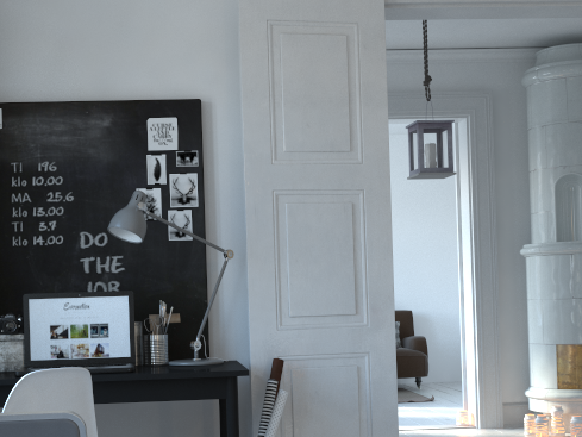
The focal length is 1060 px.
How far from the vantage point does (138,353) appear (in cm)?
439

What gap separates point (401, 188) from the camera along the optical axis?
12.0 m

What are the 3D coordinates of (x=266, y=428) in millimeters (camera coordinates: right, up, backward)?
(-103, -864, -4308)

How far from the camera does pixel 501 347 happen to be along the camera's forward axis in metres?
7.93

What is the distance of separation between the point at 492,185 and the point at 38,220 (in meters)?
4.29

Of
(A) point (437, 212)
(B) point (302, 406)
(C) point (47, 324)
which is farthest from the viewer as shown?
(A) point (437, 212)

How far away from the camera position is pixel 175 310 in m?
4.59

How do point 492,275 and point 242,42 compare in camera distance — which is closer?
point 242,42

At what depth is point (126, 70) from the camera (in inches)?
185

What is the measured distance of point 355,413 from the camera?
461cm

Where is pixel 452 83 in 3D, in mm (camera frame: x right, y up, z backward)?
(1202, 996, -8038)

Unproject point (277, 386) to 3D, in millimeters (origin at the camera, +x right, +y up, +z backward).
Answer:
(-55, -710, -4431)

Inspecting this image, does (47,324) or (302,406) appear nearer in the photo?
(47,324)

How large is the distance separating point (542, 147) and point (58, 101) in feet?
13.6

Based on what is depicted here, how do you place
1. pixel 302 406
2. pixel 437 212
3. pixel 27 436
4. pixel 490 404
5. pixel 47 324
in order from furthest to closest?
1. pixel 437 212
2. pixel 490 404
3. pixel 302 406
4. pixel 47 324
5. pixel 27 436

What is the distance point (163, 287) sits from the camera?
4593 mm

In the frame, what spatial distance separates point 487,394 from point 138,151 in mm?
4168

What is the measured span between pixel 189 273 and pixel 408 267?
756 cm

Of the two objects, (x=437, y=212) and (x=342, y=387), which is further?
(x=437, y=212)

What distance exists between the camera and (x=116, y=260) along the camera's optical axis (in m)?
4.58

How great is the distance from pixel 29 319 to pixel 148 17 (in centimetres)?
147

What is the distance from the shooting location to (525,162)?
8.06m

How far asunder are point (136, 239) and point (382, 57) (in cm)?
141
